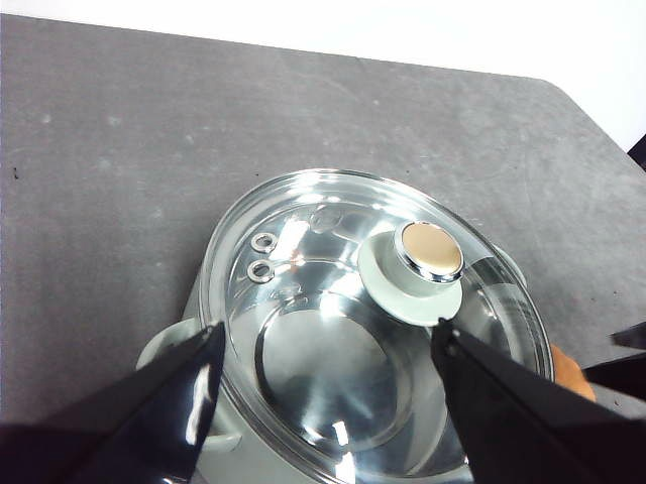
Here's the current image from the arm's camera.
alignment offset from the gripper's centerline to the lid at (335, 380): Right 0.4 cm; down 17.2 cm.
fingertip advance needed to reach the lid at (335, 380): 20.6 cm.
